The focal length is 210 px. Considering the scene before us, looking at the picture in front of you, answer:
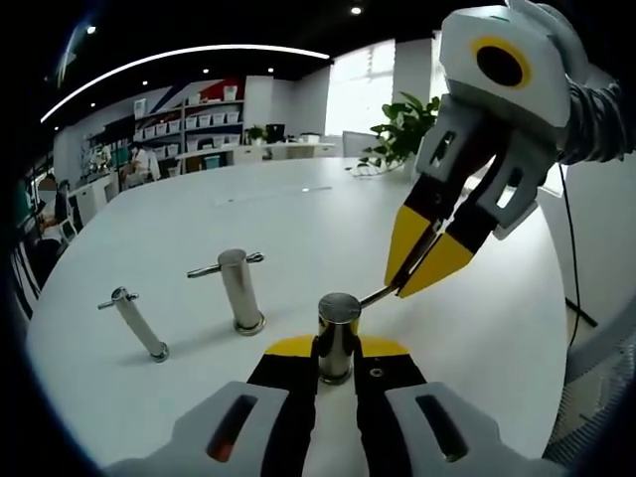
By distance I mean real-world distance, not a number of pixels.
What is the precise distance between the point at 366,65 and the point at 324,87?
52.76 inches

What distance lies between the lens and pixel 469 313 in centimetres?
16.9

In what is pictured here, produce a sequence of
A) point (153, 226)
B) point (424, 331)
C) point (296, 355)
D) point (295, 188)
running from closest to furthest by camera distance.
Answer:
point (296, 355) → point (424, 331) → point (153, 226) → point (295, 188)

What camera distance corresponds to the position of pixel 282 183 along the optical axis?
554 mm

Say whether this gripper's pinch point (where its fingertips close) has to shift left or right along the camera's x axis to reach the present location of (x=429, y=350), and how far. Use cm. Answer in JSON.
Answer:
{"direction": "right", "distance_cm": 7.3}

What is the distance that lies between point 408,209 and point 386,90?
355.6cm

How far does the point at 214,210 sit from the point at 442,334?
16.22 inches

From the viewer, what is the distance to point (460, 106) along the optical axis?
0.294ft

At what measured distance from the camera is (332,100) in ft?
12.09

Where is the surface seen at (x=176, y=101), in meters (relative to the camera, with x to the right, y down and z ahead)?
(-3.838, -3.523, 3.246)

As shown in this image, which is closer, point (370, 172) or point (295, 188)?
point (295, 188)

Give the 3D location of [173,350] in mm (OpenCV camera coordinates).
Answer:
(-121, 82, 113)

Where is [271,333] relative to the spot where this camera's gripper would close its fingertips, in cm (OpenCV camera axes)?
(-4.9, 1.0, 3.1)

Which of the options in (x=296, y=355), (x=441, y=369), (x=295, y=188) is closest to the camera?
(x=296, y=355)

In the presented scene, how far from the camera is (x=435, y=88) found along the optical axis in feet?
6.28

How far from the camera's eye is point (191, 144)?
3709 millimetres

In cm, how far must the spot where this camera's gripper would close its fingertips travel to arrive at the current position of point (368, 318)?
5.8

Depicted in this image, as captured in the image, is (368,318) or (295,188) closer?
(368,318)

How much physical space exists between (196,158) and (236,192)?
14.985 feet

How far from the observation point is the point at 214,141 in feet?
12.97

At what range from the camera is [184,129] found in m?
3.43

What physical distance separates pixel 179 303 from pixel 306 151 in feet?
11.60

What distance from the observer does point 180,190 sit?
50.6 cm

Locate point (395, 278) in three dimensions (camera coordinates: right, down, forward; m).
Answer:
(0.037, 0.020, 0.117)

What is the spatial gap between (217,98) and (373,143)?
469.8 cm

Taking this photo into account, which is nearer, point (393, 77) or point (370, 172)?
point (370, 172)

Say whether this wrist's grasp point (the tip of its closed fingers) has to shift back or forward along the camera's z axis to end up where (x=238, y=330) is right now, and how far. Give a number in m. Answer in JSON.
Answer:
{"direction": "forward", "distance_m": 0.027}
